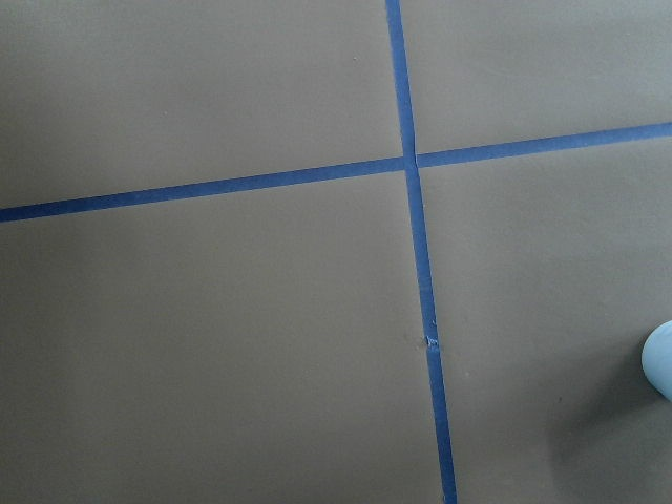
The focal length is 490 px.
What's the z-distance of the spot at (285,305) from the camera? Use millimetres. No need to be exact. Return JSON. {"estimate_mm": 364}
The spot at (217,173) is how far from the spot at (396,162)? Use millimetres. No need to be exact. Return JSON. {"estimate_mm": 132}
Tell me if the spot at (141,297) is nearer to the camera than 200 millimetres. Return JSON. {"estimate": false}
distance from camera to the spot at (396,162)? Use millimetres. No need to be exact. Return JSON. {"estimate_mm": 356}
